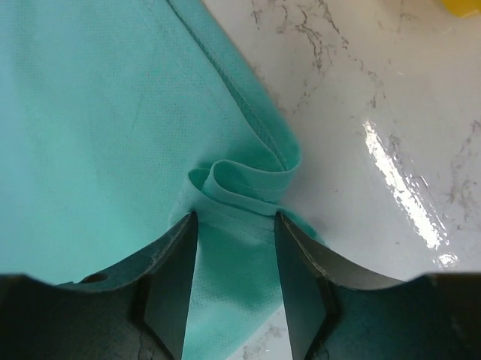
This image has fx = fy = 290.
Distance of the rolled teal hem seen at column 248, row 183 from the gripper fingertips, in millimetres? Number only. 20
